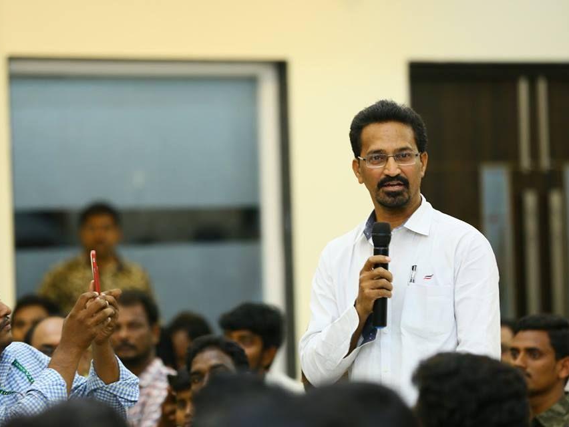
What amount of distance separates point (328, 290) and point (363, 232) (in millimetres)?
226

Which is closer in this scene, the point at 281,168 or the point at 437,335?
the point at 437,335

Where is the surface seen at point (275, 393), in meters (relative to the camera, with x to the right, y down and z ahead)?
(-0.01, 0.30, 3.57)

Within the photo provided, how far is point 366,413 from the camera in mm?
3534

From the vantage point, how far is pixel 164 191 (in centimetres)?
1410

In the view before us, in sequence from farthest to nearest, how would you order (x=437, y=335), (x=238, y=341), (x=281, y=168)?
(x=281, y=168) > (x=238, y=341) > (x=437, y=335)

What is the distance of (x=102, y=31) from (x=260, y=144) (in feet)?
5.31

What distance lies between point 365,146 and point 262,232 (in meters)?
6.58

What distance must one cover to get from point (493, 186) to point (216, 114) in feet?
6.05

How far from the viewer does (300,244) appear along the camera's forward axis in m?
13.1

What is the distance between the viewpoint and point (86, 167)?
13.9 metres

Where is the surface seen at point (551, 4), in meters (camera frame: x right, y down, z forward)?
(1.70, -1.33, 13.80)

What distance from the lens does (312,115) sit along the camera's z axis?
13.1m

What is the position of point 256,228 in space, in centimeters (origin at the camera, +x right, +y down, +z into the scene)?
(-18, 10, 1389)

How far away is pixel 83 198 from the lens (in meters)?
13.9

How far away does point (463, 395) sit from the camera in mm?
4755

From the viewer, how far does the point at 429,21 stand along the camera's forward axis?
13407 mm

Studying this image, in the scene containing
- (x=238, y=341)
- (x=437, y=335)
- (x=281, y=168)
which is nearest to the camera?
(x=437, y=335)

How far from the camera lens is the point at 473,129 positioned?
1399cm

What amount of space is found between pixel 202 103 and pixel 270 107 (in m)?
0.53

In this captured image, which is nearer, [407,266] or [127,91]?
[407,266]

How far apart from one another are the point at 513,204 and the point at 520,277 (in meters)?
0.48

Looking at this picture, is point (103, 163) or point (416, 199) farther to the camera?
point (103, 163)
